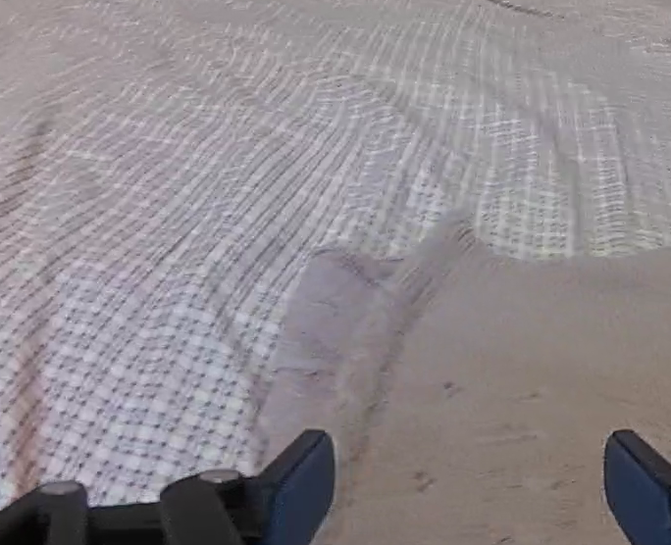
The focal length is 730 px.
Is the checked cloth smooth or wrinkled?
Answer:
The checked cloth is wrinkled.
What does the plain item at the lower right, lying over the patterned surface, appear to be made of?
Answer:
Soft fabric
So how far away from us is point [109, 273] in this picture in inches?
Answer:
13.0in.
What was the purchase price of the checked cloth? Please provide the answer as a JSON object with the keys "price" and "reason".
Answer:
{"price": null, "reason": "The purchase price cannot be determined from the photo."}
